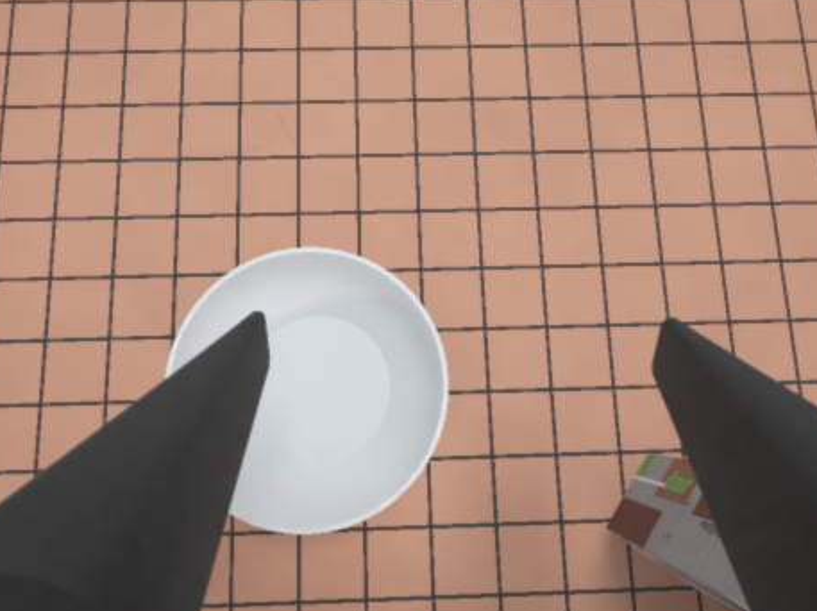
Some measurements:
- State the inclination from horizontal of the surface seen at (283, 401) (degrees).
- 0 deg.
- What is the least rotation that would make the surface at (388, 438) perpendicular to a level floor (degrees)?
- 44 deg.
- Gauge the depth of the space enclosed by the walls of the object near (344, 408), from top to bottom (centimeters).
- 3.9 centimeters.
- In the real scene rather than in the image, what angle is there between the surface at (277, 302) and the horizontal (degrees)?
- 50 deg.
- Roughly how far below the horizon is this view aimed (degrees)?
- 81 deg.
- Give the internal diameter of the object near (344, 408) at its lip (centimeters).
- 9.5 centimeters.
